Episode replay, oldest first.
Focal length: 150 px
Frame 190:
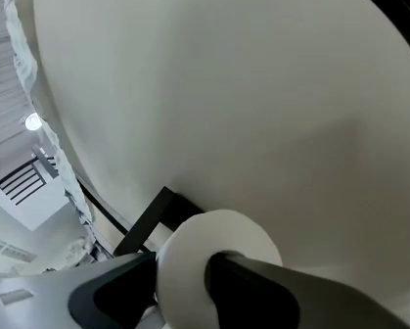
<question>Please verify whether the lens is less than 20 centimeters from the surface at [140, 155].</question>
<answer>Yes.</answer>
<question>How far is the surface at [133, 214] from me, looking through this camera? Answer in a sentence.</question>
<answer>I'd estimate 45.0 centimeters.</answer>
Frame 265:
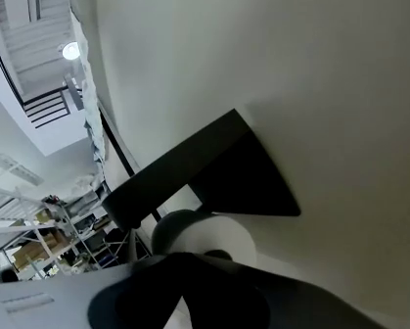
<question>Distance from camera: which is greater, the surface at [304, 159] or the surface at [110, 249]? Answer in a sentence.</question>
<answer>I'd go with the surface at [110, 249].</answer>
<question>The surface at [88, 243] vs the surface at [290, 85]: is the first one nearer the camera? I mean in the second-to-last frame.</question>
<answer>No.</answer>
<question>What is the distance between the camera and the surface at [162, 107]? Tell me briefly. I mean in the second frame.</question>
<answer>18.8 centimeters, roughly.</answer>
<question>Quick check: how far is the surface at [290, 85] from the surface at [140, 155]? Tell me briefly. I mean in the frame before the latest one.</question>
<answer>About 16.3 centimeters apart.</answer>
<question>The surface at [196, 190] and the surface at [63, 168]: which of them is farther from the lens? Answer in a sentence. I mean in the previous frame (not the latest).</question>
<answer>The surface at [63, 168], it's more distant.</answer>
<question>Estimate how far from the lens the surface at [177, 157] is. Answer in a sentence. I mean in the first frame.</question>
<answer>The surface at [177, 157] sits about 13.8 centimeters away.</answer>
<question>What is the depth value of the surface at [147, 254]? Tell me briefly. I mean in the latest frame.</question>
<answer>191.8 centimeters or so.</answer>
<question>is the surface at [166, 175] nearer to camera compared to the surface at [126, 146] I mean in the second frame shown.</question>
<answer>Yes.</answer>
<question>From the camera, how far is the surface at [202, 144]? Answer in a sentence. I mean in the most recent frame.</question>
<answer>The surface at [202, 144] sits about 8.3 centimeters away.</answer>
